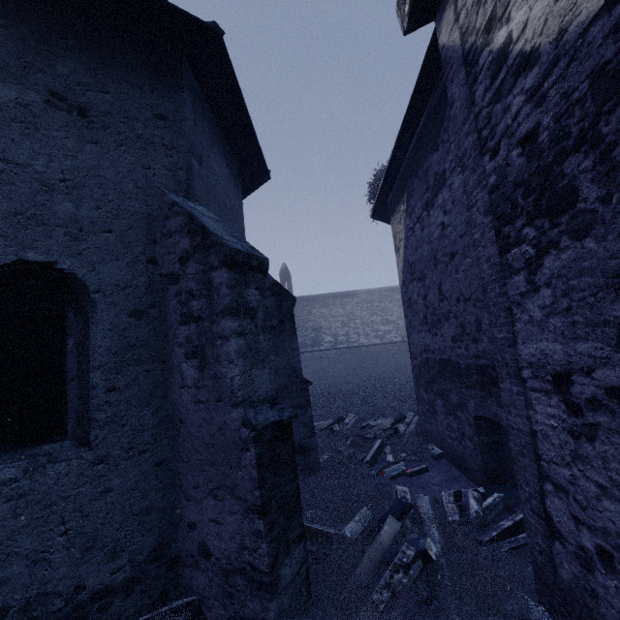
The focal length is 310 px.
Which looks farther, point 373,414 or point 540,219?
point 373,414

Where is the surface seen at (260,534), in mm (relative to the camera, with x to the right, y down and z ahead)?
(-472, 2124, 2936)

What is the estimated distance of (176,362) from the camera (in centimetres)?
362

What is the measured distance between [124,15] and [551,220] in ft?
17.8

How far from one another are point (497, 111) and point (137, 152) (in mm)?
4054

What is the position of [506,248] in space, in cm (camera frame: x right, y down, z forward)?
(189, -59, 299)

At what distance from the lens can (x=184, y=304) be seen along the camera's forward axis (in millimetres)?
3596

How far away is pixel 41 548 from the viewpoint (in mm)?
2832

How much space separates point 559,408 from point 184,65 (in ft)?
20.3

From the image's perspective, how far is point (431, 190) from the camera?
6.30m

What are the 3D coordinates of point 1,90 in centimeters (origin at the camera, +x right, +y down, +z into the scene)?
(-319, -227, 321)

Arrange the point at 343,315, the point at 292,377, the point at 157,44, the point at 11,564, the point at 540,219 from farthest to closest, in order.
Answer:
the point at 343,315 → the point at 292,377 → the point at 157,44 → the point at 11,564 → the point at 540,219

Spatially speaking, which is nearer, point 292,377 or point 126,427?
point 126,427

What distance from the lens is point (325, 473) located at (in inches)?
253

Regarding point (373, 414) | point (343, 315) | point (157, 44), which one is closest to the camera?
point (157, 44)

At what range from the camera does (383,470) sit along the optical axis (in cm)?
689

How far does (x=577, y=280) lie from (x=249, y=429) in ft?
9.79

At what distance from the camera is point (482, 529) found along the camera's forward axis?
4.07m

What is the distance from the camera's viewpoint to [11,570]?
270cm

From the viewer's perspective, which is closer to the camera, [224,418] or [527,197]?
[527,197]

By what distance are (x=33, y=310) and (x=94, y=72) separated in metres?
2.96

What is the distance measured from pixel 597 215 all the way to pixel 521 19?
1.77 m

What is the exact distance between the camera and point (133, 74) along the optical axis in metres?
4.03
